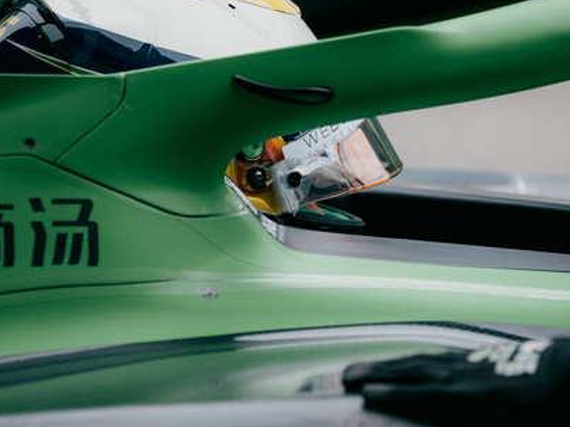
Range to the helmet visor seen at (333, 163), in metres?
0.973 metres
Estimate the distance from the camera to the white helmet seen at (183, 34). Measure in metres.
0.913 metres
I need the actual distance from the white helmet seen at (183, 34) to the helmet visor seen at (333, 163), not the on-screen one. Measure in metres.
0.161 metres
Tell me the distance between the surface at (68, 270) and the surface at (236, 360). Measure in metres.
0.137 metres
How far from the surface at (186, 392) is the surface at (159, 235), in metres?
0.132 metres
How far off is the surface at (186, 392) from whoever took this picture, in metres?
0.747 metres
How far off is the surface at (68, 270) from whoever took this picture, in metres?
0.827 metres
